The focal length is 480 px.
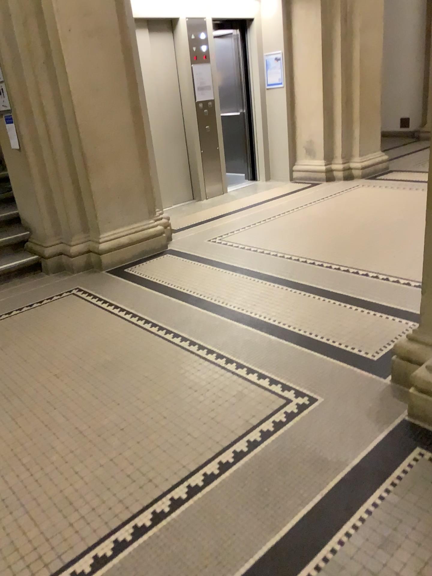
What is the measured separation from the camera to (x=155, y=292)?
141 inches

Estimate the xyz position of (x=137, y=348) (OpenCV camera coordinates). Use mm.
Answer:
(-459, 396, 2814)

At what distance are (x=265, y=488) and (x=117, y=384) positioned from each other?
104 centimetres

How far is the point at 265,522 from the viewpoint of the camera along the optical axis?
1594 millimetres

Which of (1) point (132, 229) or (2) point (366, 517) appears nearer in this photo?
(2) point (366, 517)

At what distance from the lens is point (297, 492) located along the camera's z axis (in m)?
1.69

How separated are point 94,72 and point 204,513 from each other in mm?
3499

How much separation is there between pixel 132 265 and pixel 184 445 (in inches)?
95.6

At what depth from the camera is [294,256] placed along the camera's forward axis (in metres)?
3.96

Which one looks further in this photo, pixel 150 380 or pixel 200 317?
pixel 200 317

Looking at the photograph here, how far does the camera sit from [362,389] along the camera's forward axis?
220cm

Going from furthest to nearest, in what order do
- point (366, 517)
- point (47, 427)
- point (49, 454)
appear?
1. point (47, 427)
2. point (49, 454)
3. point (366, 517)

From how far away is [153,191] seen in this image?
454cm

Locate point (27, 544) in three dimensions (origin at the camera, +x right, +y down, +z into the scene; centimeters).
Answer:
(-63, 89, 161)

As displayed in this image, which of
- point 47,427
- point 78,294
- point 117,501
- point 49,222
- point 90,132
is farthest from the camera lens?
point 49,222

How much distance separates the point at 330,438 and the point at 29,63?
11.7 ft

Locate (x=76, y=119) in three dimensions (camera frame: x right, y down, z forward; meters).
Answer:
(-1.13, -1.32, 3.88)

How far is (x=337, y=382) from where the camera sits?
2.27 meters

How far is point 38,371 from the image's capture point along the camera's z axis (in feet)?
8.81

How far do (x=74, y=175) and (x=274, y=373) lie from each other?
2.68 metres

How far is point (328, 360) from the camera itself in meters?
2.47

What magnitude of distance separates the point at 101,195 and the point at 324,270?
2.05 meters

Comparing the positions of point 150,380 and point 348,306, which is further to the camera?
point 348,306
